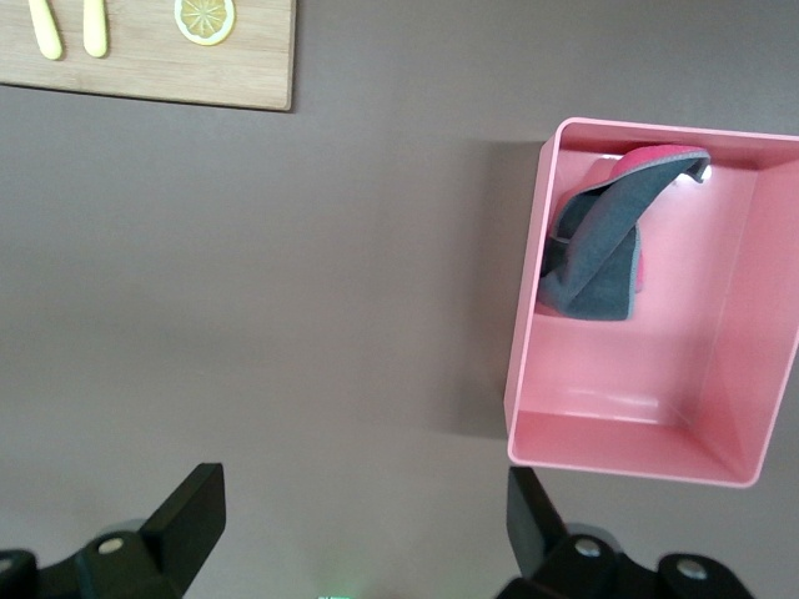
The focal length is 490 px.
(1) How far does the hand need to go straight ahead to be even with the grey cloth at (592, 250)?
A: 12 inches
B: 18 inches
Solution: A
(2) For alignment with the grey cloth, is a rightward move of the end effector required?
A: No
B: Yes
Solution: B
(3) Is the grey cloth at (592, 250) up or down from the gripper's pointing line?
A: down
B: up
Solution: B
